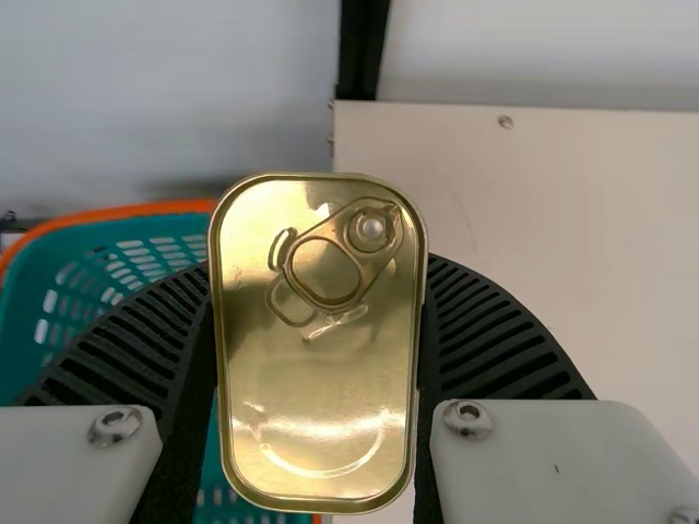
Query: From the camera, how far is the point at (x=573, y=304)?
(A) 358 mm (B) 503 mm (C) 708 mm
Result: A
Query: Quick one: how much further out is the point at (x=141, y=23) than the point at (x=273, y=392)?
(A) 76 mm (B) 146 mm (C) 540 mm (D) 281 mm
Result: D
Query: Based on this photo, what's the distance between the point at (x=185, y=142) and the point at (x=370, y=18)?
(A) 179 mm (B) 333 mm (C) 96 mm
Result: B
